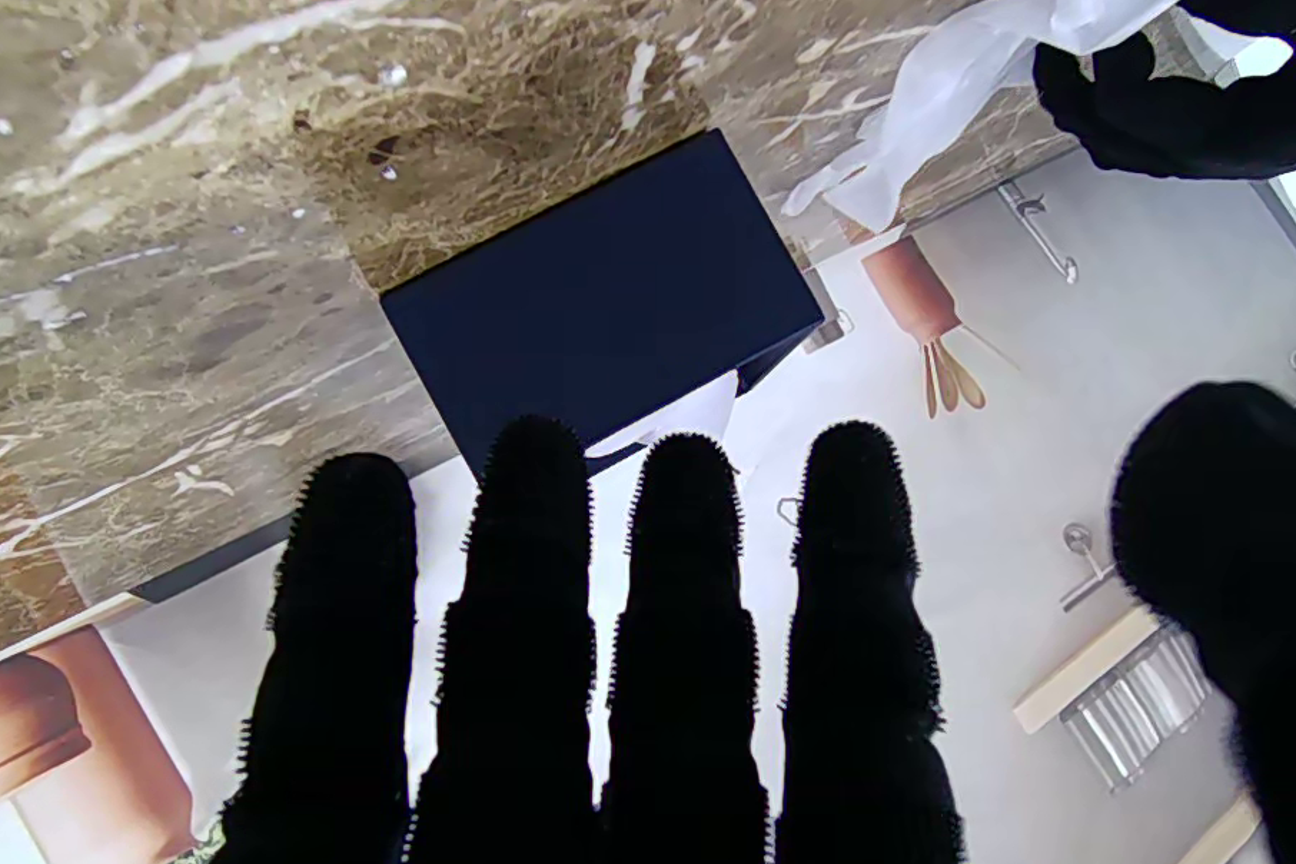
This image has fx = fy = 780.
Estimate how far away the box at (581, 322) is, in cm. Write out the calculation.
Actual span ≈ 12.5 cm
Opposite edges: (431, 399), (773, 226)
Span in pixels = √((773 - 431)² + (399 - 226)²) = 383 px
Distance = focal length × actual span / span in pixels = 780 × 12.5 / 383 = 25.5 cm
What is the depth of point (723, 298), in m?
0.26
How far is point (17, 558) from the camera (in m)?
0.30
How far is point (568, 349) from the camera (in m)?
0.25
